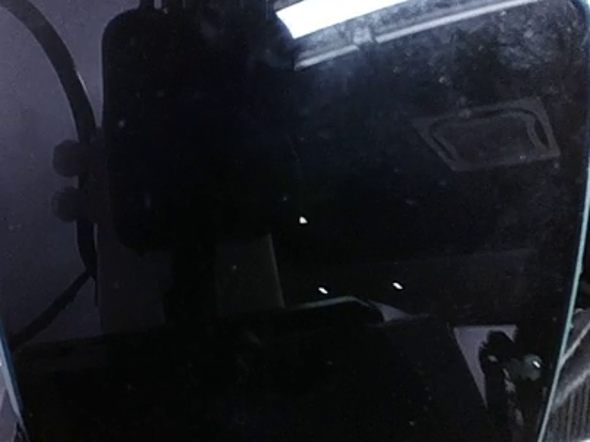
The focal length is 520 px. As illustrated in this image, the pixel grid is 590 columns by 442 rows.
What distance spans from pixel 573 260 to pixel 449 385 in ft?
0.074

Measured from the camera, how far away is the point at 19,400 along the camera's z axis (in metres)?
0.057

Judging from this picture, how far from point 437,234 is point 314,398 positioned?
25mm

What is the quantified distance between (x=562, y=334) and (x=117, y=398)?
0.058m

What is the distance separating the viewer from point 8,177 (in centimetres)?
5.1

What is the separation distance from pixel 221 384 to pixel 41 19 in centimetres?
4.6

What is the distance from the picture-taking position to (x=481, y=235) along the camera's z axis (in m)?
0.057

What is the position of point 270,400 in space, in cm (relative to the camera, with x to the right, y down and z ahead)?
(-0.3, 2.2, 6.0)

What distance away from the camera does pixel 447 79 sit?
5.3 cm

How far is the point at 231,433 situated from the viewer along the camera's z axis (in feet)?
0.198

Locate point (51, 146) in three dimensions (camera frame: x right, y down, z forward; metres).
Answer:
(-0.026, -0.008, 0.050)

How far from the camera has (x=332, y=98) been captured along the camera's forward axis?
2.06 inches

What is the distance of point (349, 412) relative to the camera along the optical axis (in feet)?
0.200

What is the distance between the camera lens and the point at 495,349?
6.1 centimetres

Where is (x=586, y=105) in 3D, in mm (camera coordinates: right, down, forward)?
(35, -14, 54)

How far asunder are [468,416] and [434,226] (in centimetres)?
2.7

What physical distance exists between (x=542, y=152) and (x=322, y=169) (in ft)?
0.086

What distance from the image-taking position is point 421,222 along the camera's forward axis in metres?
0.056
